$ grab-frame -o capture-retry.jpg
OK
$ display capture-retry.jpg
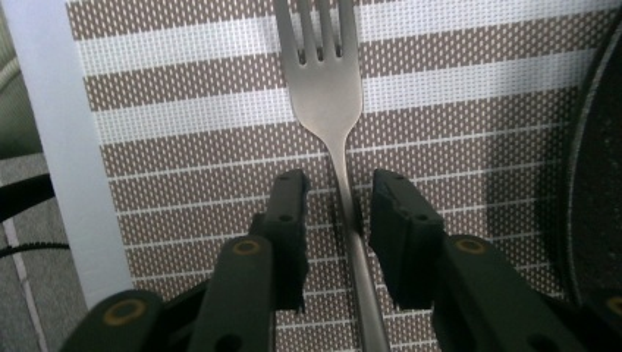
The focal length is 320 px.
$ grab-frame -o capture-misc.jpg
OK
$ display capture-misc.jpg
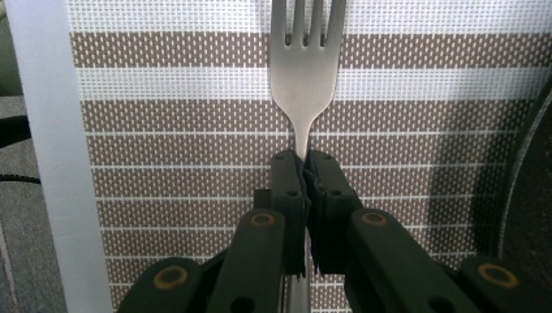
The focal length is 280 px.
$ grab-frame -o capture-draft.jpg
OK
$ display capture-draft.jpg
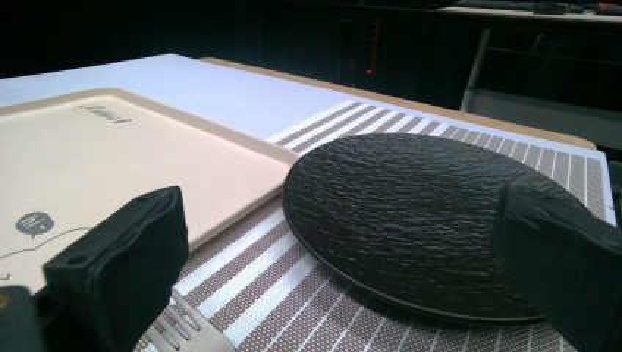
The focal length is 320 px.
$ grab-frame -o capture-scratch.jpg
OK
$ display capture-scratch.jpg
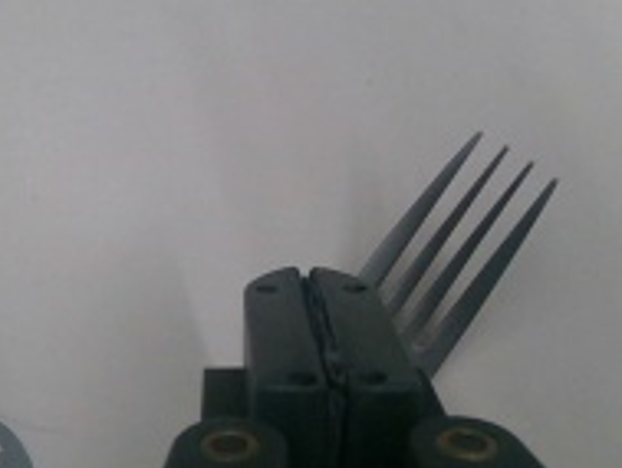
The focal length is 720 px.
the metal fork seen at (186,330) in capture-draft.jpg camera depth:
15.8 cm
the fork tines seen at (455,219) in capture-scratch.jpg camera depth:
15.6 cm
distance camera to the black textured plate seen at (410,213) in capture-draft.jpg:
23.2 cm
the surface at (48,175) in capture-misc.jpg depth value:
10.9 cm
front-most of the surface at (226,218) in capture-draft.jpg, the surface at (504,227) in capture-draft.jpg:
the surface at (504,227) in capture-draft.jpg
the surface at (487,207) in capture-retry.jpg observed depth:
11.4 cm
